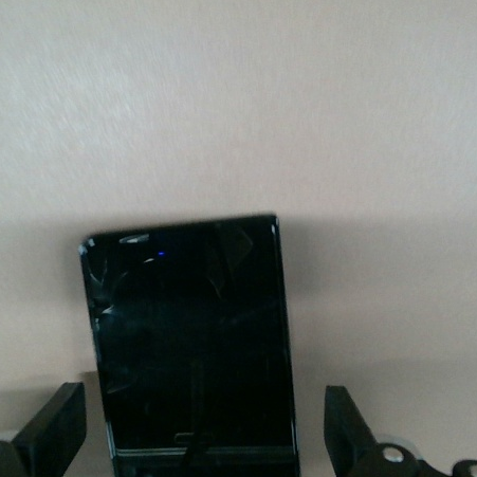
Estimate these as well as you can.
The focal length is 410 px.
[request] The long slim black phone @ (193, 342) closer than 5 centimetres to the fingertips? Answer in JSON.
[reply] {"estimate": true}
